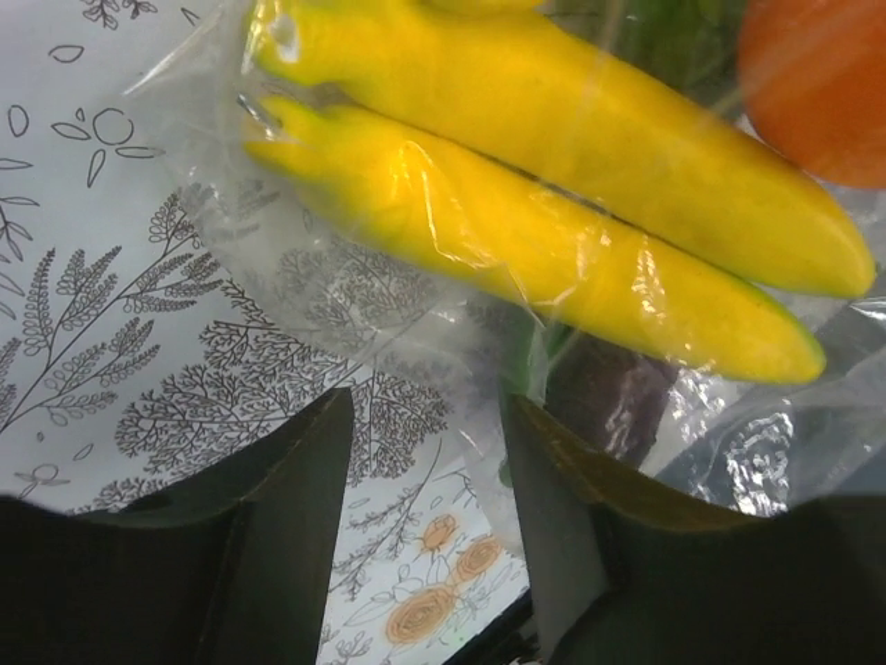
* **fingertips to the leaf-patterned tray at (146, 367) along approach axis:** 1 centimeter
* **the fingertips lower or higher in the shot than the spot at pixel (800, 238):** Lower
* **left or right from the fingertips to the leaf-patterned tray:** Left
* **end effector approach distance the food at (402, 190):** 2 centimeters
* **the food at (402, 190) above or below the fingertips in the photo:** Above
